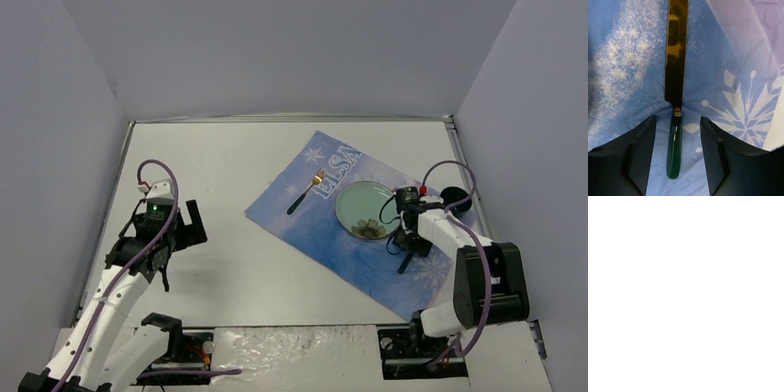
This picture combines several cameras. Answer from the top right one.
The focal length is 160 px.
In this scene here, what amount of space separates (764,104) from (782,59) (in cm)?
4.7

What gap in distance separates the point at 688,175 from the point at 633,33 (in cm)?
16.0

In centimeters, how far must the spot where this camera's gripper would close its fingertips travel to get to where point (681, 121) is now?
0.4

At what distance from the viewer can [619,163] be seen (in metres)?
0.061

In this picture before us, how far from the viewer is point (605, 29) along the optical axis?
107mm

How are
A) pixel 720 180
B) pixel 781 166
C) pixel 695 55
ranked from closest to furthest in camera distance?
pixel 781 166 → pixel 720 180 → pixel 695 55

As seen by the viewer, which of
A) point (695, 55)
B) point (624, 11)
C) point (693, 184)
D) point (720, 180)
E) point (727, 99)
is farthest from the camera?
point (693, 184)

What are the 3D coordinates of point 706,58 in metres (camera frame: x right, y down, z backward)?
(0.017, -0.033, -0.134)

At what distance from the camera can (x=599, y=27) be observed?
0.106m

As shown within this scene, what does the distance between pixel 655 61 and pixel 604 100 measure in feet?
0.171

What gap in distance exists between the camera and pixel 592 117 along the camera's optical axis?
12.9 cm

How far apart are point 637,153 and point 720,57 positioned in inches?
3.89

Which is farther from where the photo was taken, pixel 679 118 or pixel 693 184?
pixel 693 184

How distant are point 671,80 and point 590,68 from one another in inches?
2.46

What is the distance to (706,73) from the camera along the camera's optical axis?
0.458 feet

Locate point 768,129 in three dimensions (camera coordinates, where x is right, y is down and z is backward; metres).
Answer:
(0.093, 0.036, -0.186)

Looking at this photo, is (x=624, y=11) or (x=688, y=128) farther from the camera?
(x=688, y=128)

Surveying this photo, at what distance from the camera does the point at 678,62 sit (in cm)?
12.9

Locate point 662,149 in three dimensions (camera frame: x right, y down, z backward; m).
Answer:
(-0.024, 0.052, -0.162)

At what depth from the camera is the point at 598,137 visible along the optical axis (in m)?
0.138

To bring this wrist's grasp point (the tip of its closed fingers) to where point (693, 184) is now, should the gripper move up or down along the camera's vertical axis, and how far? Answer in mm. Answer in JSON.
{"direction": "down", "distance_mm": 85}

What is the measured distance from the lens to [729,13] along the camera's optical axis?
124 millimetres

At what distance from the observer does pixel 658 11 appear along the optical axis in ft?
0.365

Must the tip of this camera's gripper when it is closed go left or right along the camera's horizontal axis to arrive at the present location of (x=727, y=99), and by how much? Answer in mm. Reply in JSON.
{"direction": "right", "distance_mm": 47}

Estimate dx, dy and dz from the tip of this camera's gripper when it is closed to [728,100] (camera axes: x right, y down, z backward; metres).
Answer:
(0.049, -0.018, -0.007)

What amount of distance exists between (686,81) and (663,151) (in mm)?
77

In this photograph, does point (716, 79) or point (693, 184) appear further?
point (693, 184)
